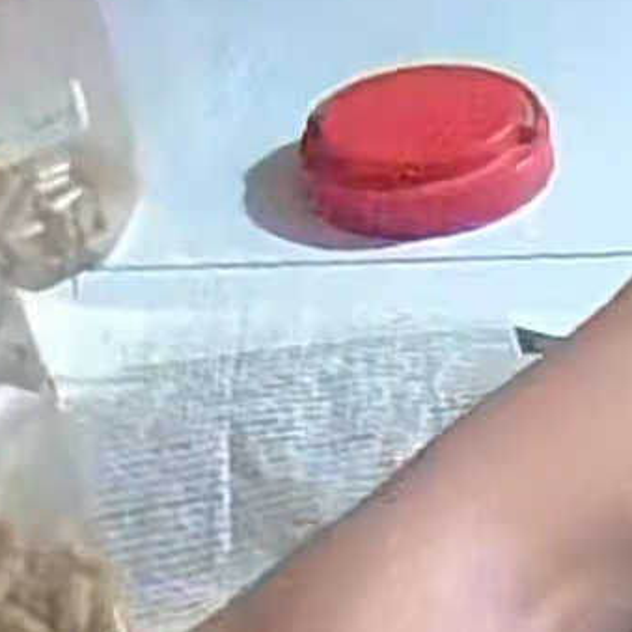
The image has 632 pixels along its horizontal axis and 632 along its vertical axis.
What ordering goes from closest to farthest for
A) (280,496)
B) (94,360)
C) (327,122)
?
(280,496)
(94,360)
(327,122)

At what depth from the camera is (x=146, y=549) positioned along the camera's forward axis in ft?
1.260

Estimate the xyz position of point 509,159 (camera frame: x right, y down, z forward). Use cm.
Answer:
(7.4, -6.0, 52.5)

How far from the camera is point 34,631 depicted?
34.3cm

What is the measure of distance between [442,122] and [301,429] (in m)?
0.185

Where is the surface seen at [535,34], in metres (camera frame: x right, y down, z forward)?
(0.170, -0.218, 1.062)

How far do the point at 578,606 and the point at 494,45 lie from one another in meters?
0.877

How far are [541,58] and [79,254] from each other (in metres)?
0.668

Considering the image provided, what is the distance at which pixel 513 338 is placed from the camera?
0.419m

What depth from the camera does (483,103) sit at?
546 millimetres

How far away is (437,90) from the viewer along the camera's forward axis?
21.64 inches

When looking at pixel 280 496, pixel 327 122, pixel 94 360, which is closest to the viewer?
pixel 280 496

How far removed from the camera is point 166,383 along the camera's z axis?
1.373 ft

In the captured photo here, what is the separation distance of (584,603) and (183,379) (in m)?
0.201

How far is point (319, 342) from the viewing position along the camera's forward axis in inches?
16.77

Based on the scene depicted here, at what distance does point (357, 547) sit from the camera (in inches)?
8.90

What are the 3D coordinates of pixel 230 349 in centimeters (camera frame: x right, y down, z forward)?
(-2.6, 1.0, 42.7)

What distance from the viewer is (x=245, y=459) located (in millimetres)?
392

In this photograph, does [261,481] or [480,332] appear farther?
[480,332]

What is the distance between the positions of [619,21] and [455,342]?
2.465 feet

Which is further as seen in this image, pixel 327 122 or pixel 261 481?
pixel 327 122

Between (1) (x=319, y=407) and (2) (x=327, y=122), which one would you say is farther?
(2) (x=327, y=122)

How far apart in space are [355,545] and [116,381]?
0.674 feet
